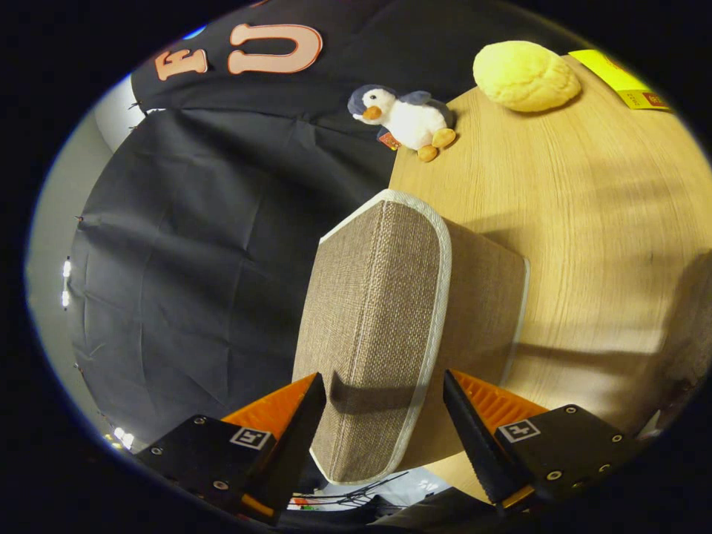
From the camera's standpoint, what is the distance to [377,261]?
0.462ft

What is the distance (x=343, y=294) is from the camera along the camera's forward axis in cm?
17.4

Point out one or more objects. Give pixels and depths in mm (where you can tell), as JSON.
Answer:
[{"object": "plush penguin", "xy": [404, 119], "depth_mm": 377}, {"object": "yellow card", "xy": [623, 81]}, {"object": "storage box", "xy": [374, 297], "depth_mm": 136}, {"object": "wooden table", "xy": [604, 208]}]

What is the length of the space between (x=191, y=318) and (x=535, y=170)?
101.2cm

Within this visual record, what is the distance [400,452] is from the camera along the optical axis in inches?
4.88

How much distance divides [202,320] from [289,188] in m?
0.64

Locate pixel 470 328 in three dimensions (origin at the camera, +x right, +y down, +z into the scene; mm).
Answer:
(87, 54, 166)

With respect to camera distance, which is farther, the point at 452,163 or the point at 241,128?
the point at 241,128

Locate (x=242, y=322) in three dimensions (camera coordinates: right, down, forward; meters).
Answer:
(-0.403, 0.217, 0.768)

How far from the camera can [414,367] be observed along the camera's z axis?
13.7 centimetres

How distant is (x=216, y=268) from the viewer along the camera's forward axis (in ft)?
2.53

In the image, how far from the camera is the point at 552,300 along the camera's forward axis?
0.17 m

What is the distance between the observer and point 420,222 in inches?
5.90

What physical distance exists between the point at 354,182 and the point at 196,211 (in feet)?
2.07

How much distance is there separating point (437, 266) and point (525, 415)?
0.11 meters

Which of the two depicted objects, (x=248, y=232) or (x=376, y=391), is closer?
(x=376, y=391)

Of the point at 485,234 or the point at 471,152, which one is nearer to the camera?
the point at 485,234

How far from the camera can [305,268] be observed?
0.86 meters
